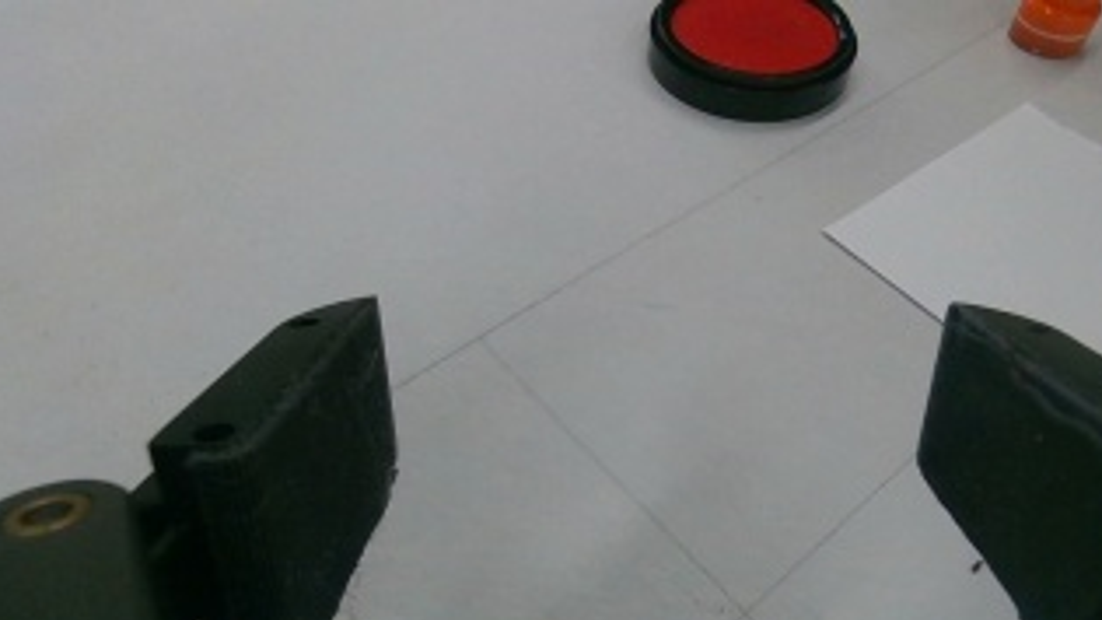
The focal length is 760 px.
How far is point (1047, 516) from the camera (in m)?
0.085
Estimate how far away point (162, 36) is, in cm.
25.7
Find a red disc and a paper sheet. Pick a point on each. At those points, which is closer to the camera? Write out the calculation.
Red disc: pixel (753, 36), depth ≈ 24.9 cm
Paper sheet: pixel (1033, 229), depth ≈ 22.1 cm
Compare the depths: 22.1 < 24.9
Answer: paper sheet
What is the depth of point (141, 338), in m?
0.186
